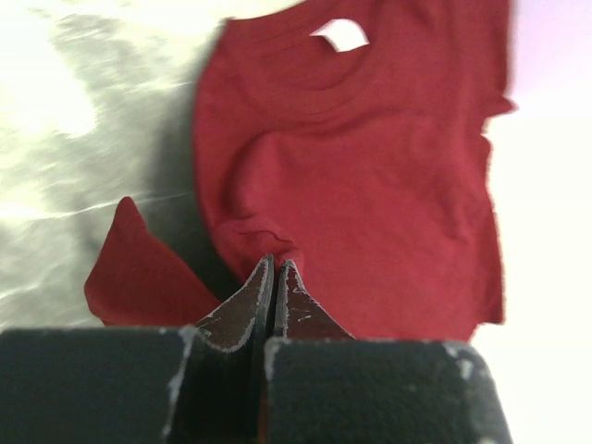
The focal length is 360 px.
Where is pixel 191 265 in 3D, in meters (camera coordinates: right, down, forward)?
(-0.073, 0.029, 0.256)

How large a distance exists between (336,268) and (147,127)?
21.2cm

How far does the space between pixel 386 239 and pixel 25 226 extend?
0.315 m

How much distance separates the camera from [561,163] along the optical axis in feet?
1.807

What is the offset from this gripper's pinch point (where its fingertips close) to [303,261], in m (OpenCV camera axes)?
(0.014, 0.015, 0.173)

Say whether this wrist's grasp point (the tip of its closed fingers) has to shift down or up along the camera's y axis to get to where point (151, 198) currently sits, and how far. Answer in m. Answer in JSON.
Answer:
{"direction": "up", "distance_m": 0.034}

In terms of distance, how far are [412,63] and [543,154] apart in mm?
340

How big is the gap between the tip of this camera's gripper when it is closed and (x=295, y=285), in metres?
0.038

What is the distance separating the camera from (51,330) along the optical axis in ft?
0.113

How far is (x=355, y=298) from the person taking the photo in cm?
37.9

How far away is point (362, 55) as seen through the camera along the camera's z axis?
317mm

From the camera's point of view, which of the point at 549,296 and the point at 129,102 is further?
the point at 549,296

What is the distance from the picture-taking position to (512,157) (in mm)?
581

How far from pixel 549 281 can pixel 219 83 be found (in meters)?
0.717

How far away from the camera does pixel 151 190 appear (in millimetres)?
228

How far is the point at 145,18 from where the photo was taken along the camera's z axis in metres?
0.206

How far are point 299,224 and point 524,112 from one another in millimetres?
447

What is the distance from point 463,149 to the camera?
0.445m

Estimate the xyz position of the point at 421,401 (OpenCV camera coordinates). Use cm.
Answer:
(1.1, 1.5, 3.0)

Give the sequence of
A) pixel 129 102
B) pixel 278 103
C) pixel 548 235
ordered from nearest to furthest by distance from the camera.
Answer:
pixel 129 102, pixel 278 103, pixel 548 235

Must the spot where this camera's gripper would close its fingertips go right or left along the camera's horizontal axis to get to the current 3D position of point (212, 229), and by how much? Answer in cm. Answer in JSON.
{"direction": "left", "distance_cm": 4.8}

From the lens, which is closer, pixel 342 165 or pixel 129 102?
pixel 129 102

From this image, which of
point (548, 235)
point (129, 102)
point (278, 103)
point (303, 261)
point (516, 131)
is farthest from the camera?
point (548, 235)

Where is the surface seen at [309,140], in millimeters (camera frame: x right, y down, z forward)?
(12, -68, 295)

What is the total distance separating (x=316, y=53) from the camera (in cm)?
28.7

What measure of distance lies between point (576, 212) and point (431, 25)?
0.419 meters
